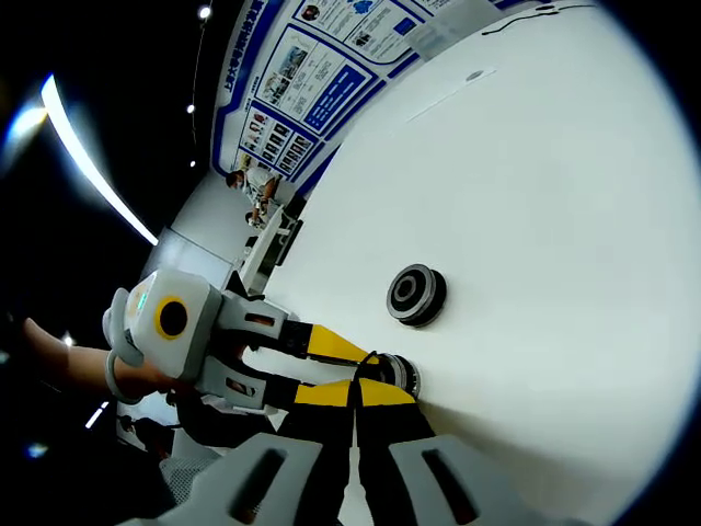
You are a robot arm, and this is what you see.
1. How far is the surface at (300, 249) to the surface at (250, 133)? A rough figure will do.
Approximately 3.15 meters.
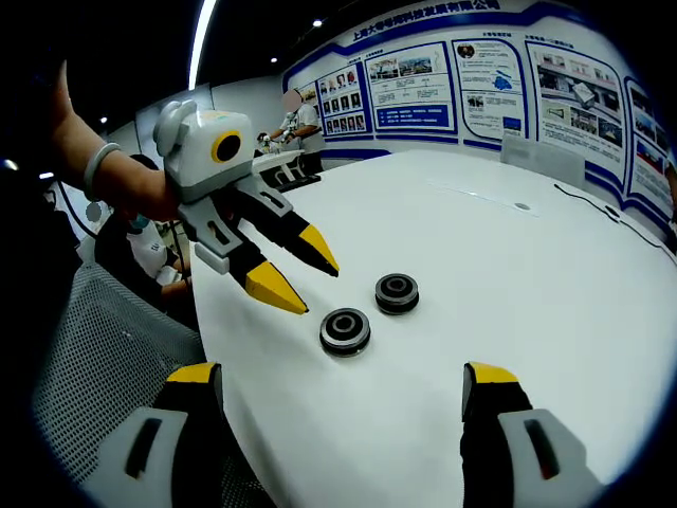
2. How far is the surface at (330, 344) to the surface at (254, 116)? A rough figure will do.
Approximately 4.75 meters.
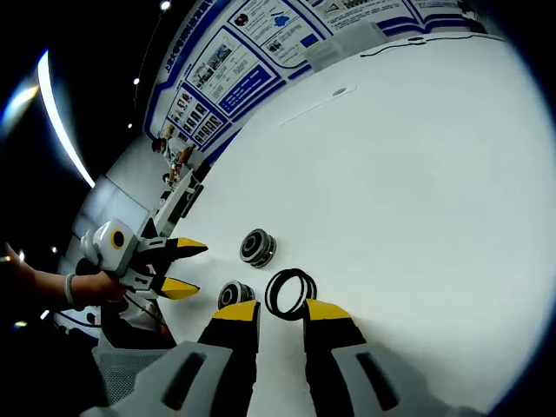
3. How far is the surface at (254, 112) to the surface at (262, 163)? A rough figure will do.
Approximately 2.42 meters.
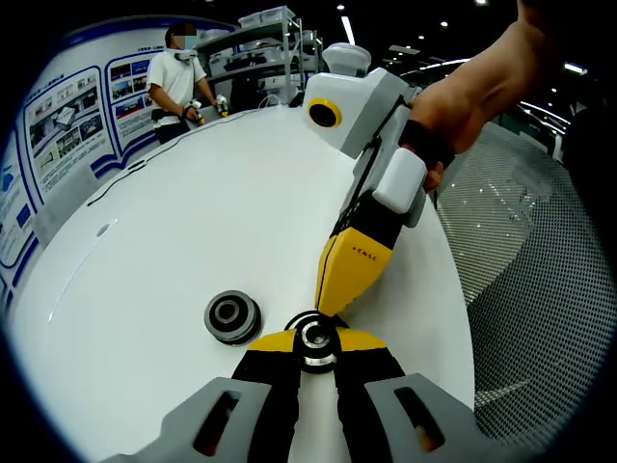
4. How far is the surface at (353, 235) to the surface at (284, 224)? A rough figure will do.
Approximately 0.15 meters.
